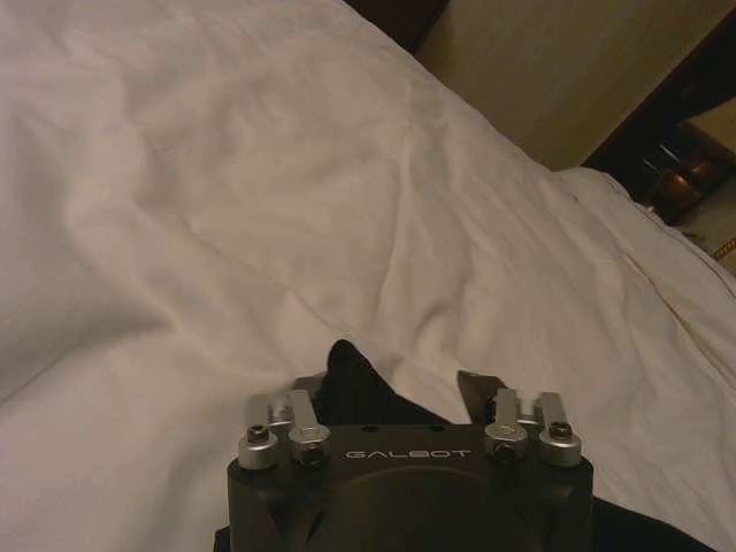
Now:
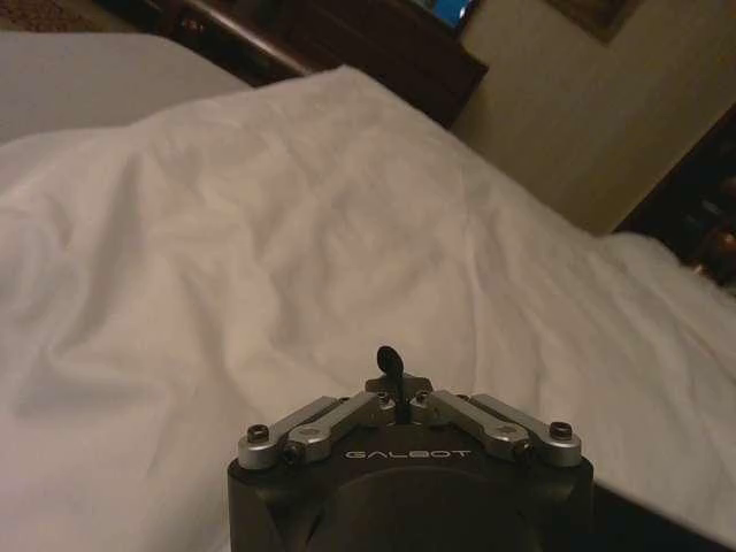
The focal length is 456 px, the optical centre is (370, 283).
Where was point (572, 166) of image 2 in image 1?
[536, 104]
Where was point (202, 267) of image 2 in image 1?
[49, 115]
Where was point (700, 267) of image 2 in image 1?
[652, 207]
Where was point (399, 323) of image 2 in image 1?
[306, 205]
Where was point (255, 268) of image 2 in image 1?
[125, 126]
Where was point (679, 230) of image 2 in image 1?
[635, 173]
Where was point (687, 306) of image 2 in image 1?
[632, 236]
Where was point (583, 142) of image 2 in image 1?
[549, 79]
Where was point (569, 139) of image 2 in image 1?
[535, 76]
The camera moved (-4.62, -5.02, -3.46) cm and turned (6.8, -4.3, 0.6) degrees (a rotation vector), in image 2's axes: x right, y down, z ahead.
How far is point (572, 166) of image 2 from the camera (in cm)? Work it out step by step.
Same point in image 1: (536, 104)
Lens distortion: small
Without the rotation = (536, 104) rotated by (-6.8, 4.3, -0.6) degrees = (567, 158)
Disparity in y = 158 - 166 = -8 px, too small to triangulate
Depth ≈ 320.9 cm
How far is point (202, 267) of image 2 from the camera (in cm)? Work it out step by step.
Same point in image 1: (49, 115)
Lens distortion: small
Without the rotation = (49, 115) rotated by (-6.8, 4.3, -0.6) degrees = (106, 183)
Disparity in x = 106 - 202 = -96 px
Pixels from centre = 106 - 370 = -264 px
Depth = (focal length * move right - pixels from centre * move ahead) / disparity = (456 * (-4.62) - (-264) * (-3.46)) / (-96) = (-2106.72 - 913.44) / (-96) = -3020.16 / (-96) = 31.5 cm
